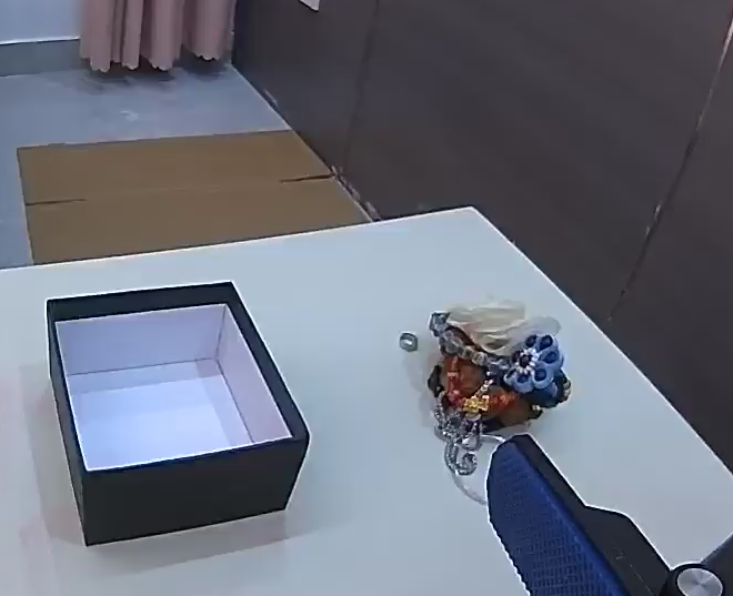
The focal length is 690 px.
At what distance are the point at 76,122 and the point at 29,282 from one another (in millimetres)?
1266

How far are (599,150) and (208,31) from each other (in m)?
1.28

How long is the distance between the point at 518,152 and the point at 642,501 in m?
0.75

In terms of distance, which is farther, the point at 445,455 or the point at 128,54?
the point at 128,54

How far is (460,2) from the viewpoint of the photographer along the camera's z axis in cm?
109.5

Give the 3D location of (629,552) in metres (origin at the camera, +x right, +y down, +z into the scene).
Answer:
(0.037, 0.034, 0.083)

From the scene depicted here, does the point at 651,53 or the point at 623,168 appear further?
the point at 623,168

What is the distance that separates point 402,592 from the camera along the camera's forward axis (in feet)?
1.04

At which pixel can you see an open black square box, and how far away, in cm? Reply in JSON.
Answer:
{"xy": [177, 415], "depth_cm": 36.5}

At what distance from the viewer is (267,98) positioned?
1802 mm

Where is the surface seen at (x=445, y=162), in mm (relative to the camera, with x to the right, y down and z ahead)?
(147, -239, 1210)

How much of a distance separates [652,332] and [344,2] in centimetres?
96.3

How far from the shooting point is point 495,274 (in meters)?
0.55

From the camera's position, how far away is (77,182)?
131.5 cm

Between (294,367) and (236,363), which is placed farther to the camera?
(294,367)

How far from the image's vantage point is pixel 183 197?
4.470 ft

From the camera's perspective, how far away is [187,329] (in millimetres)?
380

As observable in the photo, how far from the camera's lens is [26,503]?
29.5cm
